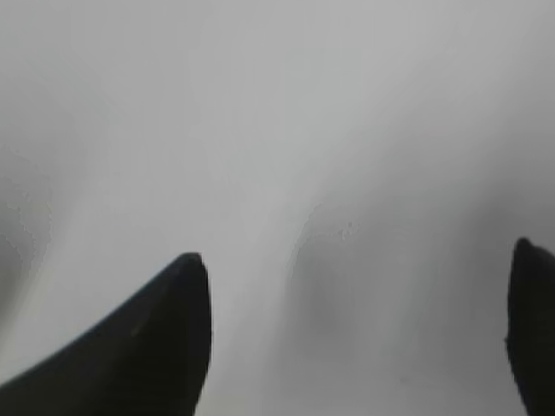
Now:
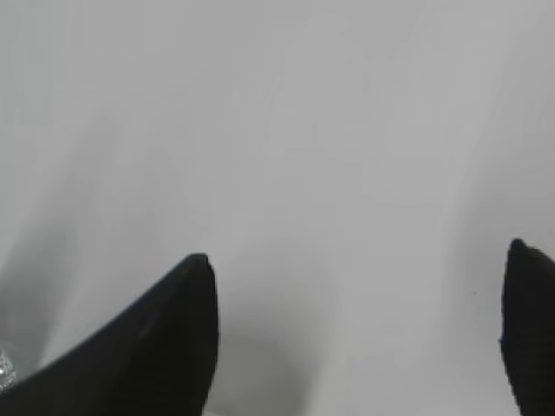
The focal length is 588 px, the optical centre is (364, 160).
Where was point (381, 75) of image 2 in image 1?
out of view
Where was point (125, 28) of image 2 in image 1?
out of view
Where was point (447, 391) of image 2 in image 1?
[240, 319]
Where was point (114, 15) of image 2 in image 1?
out of view
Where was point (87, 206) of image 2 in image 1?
out of view
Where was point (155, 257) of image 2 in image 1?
out of view
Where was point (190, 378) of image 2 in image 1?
on the gripper
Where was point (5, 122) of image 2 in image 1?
out of view
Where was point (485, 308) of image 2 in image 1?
[300, 221]
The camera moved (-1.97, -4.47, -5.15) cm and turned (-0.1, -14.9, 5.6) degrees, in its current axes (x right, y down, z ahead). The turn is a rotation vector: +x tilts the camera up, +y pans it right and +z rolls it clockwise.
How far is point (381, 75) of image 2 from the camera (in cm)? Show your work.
In image 1: out of view, so can't triangulate
Estimated depth ≈ 32.9 cm
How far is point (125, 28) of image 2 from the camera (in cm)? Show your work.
In image 1: out of view, so can't triangulate
Estimated depth ≈ 42.5 cm
